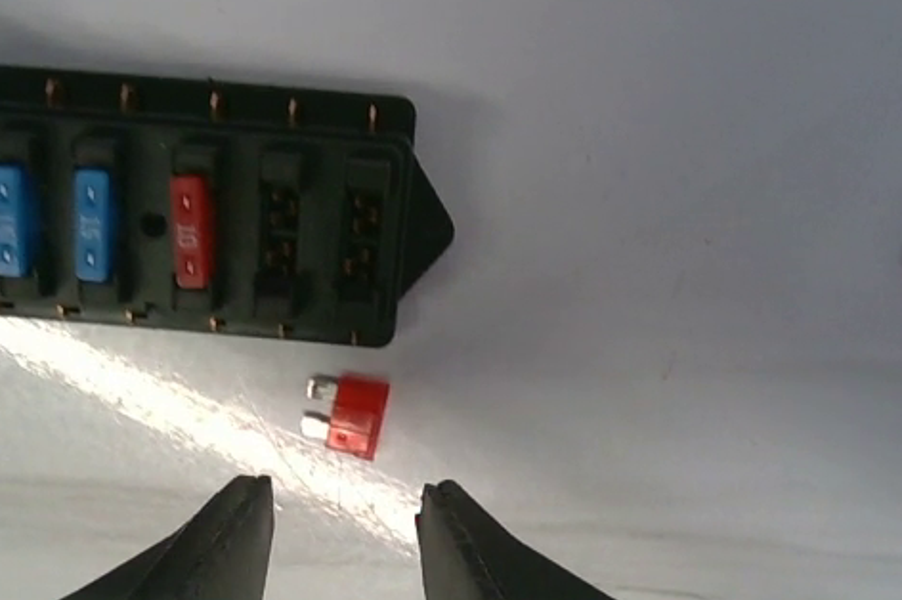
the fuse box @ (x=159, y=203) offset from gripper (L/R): Left by 3.2 cm.
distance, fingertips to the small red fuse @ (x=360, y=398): 3.7 cm.
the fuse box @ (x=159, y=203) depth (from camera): 14.2 cm.
